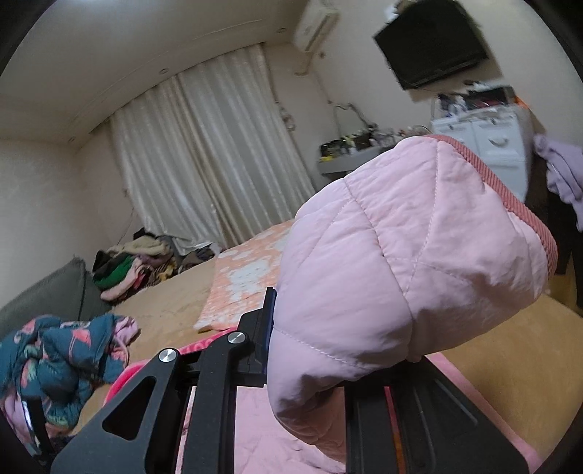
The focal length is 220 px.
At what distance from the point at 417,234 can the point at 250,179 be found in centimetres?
260.8

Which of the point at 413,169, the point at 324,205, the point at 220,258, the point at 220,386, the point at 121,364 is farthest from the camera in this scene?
the point at 220,258

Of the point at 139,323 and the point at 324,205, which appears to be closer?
the point at 324,205

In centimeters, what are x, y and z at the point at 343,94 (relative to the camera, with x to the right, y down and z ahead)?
(58.6, -158.6, 201.9)

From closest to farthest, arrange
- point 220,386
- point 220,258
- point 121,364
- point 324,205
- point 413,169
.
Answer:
point 220,386 → point 413,169 → point 324,205 → point 121,364 → point 220,258

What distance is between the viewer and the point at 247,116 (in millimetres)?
2335

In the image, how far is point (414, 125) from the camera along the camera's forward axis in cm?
136.4

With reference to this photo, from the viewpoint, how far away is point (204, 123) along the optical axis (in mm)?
2239

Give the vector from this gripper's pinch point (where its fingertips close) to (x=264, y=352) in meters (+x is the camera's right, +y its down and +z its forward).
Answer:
(-0.010, 0.005, -0.055)

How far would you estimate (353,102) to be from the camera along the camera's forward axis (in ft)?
6.390

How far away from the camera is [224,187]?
246.5cm

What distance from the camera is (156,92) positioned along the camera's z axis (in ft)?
6.468

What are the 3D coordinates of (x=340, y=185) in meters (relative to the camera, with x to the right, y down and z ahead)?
(0.023, -0.025, 0.099)

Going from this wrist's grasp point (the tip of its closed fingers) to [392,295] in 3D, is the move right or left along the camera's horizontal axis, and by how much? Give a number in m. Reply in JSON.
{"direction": "right", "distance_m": 0.029}

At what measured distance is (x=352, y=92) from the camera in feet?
6.145

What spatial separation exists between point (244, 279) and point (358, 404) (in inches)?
37.99

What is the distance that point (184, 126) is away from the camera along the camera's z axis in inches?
85.88

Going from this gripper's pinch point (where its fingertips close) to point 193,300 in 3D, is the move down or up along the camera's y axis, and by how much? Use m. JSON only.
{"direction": "down", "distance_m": 0.270}

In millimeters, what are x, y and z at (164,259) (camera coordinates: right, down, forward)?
(-1367, 216, 2163)

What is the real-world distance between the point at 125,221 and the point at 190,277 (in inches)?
70.56

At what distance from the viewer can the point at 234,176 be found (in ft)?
8.100

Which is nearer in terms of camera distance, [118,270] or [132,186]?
[118,270]

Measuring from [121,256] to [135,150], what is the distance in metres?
1.336

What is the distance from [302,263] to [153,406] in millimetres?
74

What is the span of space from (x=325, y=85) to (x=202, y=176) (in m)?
1.846

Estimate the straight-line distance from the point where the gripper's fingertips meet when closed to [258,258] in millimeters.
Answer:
1066

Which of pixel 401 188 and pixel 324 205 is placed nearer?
pixel 401 188
